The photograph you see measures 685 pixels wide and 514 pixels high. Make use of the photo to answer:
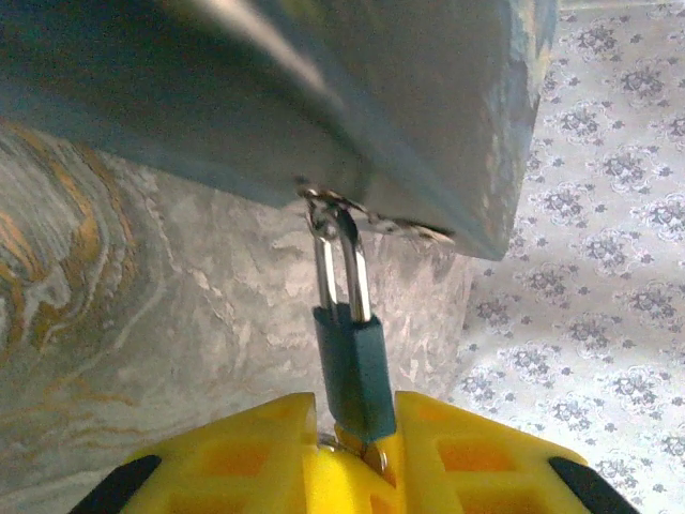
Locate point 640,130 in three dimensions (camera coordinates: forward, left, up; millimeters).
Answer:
(557, -393, 171)

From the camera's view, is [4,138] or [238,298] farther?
[238,298]

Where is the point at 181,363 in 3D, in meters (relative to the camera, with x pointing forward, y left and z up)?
(0.121, 0.048, -0.031)

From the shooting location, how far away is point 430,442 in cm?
6.7

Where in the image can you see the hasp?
(319,194)

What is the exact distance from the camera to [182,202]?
111mm

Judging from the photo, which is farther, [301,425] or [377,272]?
[377,272]

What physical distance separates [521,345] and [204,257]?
1.924 feet

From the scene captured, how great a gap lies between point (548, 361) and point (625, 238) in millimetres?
198

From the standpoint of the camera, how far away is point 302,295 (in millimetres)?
176

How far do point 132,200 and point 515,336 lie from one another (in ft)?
2.006

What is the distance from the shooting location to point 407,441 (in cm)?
6.9

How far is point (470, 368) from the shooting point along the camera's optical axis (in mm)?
642

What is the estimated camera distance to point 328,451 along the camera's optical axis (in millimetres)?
97

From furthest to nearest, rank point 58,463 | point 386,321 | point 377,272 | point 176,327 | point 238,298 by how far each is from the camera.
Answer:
1. point 386,321
2. point 377,272
3. point 238,298
4. point 176,327
5. point 58,463

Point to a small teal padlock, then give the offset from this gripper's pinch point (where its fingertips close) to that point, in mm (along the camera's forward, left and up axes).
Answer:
[353, 359], offset (-9, 0, 15)

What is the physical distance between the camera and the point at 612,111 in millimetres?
571

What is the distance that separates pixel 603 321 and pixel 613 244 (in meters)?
0.106

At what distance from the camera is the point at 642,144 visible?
556 mm
